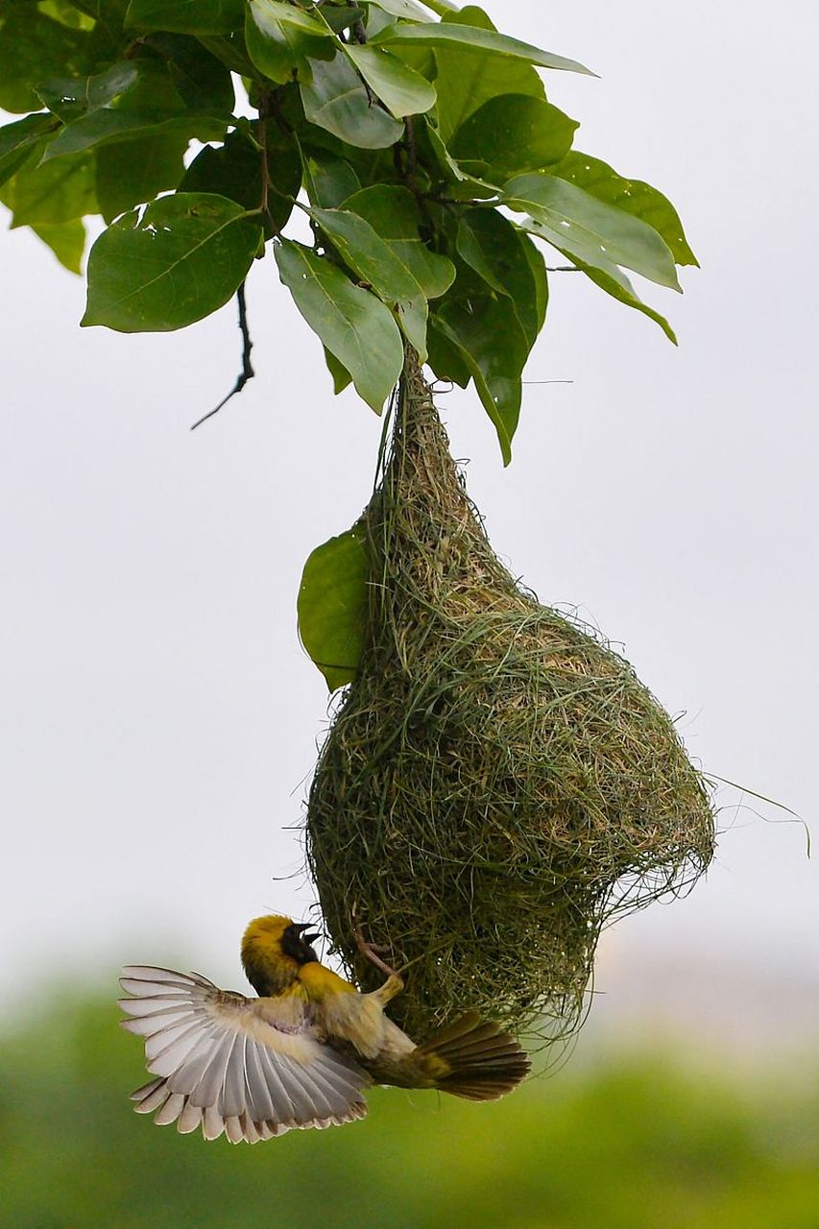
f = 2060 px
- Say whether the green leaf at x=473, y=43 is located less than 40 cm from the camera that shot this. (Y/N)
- N
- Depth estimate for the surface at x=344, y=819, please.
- about 102.9 cm
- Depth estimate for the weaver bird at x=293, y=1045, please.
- about 101.2 cm
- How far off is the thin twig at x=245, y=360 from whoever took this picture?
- about 99.1 cm
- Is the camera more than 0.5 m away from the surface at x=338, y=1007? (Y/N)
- Y
